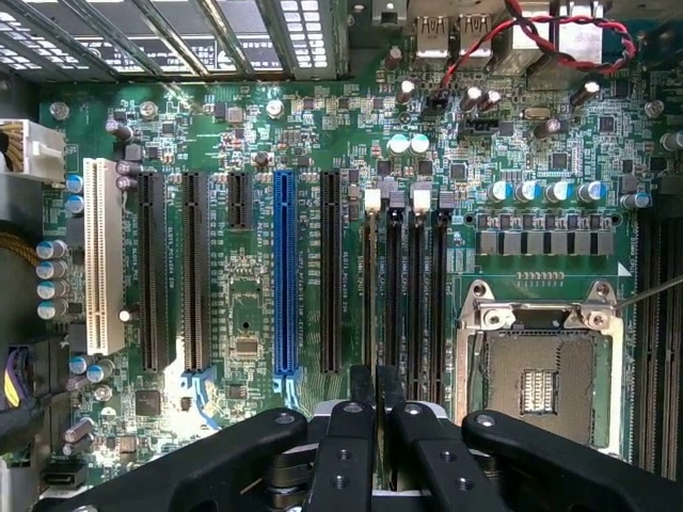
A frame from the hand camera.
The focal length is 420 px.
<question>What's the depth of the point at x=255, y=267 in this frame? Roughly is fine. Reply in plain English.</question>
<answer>Roughly 20 cm.</answer>
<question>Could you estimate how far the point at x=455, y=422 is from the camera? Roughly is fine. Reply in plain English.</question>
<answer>Somewhere near 19 cm.</answer>
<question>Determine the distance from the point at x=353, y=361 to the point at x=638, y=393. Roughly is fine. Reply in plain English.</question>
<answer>About 13 cm.</answer>
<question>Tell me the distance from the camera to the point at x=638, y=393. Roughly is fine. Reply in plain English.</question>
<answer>It's roughly 19 cm from the lens.</answer>
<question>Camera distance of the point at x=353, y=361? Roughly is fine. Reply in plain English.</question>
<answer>About 20 cm from the camera.</answer>
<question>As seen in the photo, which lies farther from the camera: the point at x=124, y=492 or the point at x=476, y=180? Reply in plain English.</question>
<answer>That would be the point at x=476, y=180.</answer>
